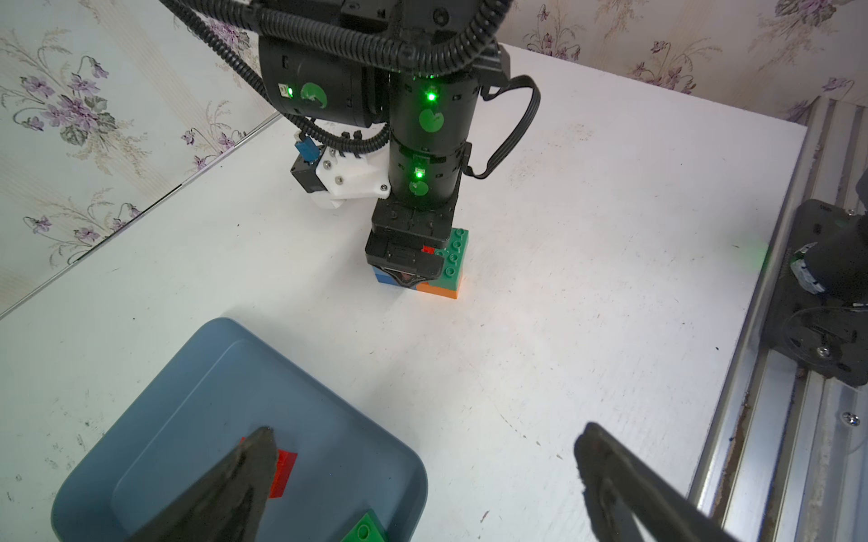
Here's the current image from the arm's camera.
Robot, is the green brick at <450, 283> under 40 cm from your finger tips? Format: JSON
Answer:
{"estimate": true}
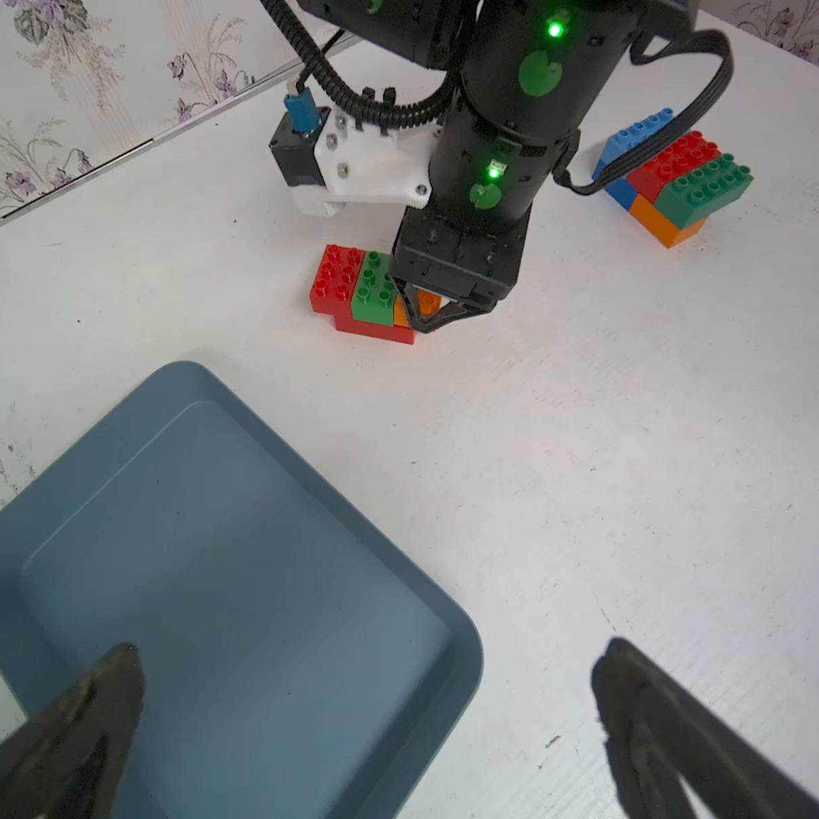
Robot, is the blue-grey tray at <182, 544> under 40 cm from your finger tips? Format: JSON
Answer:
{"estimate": true}
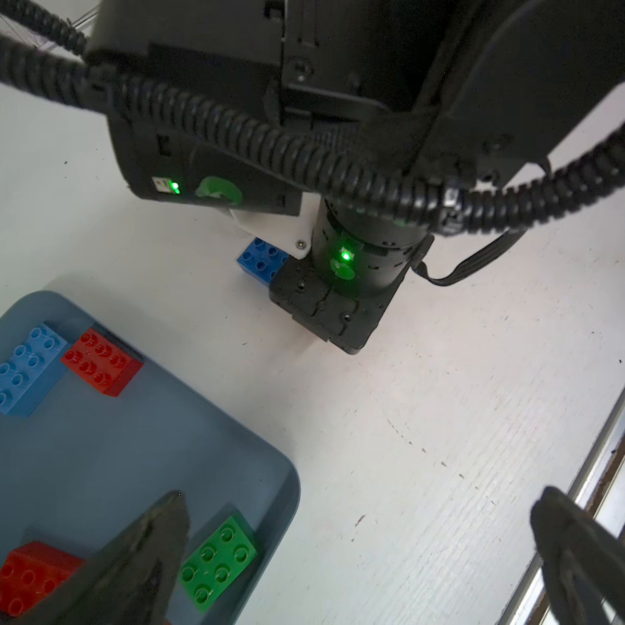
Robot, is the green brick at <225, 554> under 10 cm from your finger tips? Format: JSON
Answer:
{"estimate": false}
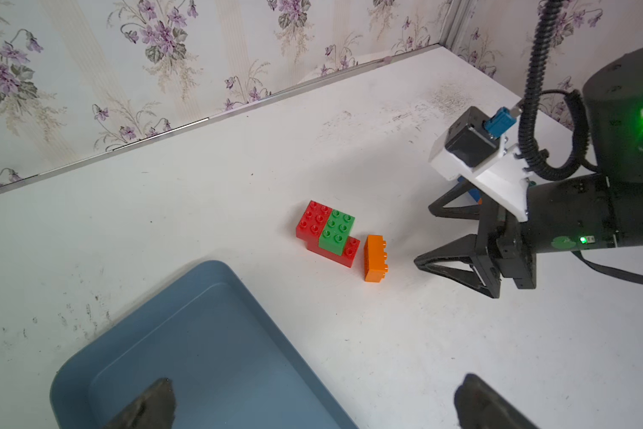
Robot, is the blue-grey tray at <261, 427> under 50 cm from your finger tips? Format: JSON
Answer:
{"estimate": true}
